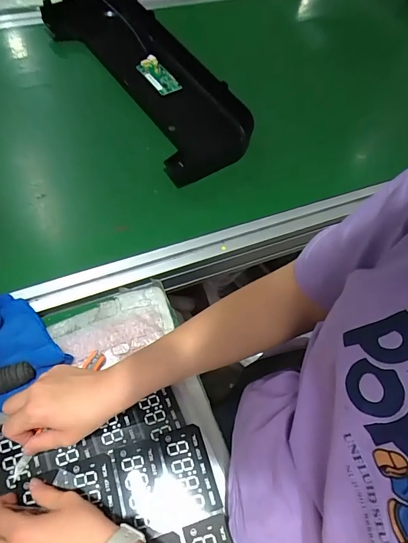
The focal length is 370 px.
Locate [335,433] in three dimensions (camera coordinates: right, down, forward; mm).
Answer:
(84, 103, 234)

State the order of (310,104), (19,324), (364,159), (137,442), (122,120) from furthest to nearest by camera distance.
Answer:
(364,159), (310,104), (122,120), (19,324), (137,442)

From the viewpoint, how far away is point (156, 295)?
0.51 metres

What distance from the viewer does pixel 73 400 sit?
1.182ft

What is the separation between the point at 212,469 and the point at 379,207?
320 millimetres

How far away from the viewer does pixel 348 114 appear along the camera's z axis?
4.137ft

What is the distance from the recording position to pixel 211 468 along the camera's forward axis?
40.5 centimetres

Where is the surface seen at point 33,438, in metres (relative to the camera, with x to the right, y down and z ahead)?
(-0.179, 0.175, 0.373)

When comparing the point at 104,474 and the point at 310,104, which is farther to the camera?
the point at 310,104

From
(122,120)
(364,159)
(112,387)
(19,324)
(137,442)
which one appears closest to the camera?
(112,387)

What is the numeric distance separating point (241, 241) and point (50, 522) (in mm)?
428

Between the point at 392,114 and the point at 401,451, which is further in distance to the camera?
the point at 392,114

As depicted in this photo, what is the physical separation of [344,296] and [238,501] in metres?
0.22

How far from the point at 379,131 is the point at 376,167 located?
151 mm

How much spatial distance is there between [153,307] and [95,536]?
26.8cm

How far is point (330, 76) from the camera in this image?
3.747 feet

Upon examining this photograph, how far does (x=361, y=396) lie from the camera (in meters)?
0.22

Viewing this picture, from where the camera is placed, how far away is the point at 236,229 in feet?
1.93

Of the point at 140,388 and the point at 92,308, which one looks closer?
the point at 140,388

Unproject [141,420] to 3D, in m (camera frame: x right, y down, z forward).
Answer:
(-0.074, 0.175, 0.423)

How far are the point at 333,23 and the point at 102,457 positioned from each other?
114.2 cm

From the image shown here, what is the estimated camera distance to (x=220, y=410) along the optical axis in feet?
1.58

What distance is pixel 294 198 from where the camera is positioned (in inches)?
56.84
